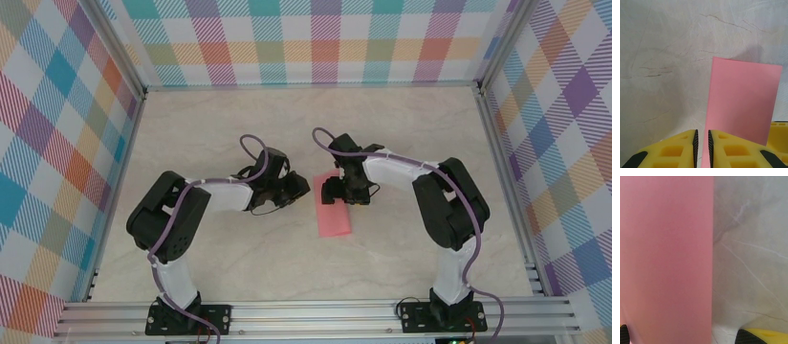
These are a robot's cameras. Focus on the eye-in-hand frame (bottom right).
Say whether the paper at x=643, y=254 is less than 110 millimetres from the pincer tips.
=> Yes.
